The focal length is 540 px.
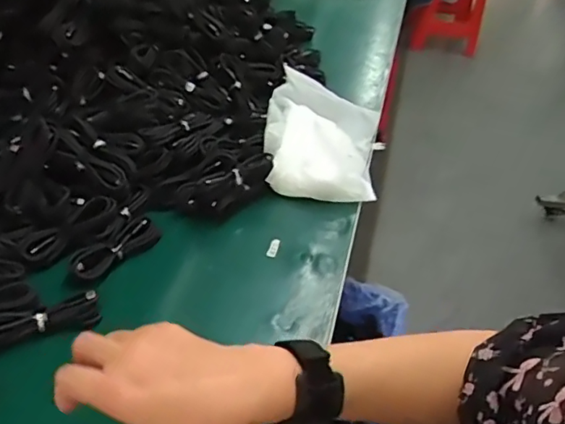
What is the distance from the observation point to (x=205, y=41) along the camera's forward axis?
0.804 metres

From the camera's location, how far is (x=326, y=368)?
0.356 metres

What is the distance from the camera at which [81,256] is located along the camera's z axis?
1.831 feet

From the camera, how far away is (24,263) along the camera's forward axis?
21.48 inches

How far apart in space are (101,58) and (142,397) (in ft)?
1.874

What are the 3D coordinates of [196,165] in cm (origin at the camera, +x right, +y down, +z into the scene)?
(-10.5, -5.7, 65.7)

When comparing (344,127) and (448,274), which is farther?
(448,274)

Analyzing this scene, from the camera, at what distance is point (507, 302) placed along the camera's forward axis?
2.043 m

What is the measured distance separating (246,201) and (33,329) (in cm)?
27.5

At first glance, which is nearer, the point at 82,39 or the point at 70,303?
the point at 70,303

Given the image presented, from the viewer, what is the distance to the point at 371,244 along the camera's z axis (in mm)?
2211

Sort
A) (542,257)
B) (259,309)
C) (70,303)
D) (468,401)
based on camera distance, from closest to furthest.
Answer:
(468,401) → (70,303) → (259,309) → (542,257)

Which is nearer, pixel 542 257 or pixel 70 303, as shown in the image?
pixel 70 303

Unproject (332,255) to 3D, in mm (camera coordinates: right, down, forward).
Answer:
(57, 50, 613)

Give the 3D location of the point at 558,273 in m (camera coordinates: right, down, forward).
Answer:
(0.979, 0.217, 1.911)

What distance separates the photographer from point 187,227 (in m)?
0.618

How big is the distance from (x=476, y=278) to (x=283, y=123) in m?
1.506

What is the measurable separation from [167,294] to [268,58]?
1.631 feet

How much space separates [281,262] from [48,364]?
25.7 cm

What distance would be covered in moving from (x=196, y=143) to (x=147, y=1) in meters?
0.252

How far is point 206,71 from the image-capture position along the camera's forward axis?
31.69 inches

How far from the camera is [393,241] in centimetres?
222.7

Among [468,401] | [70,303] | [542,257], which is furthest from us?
[542,257]
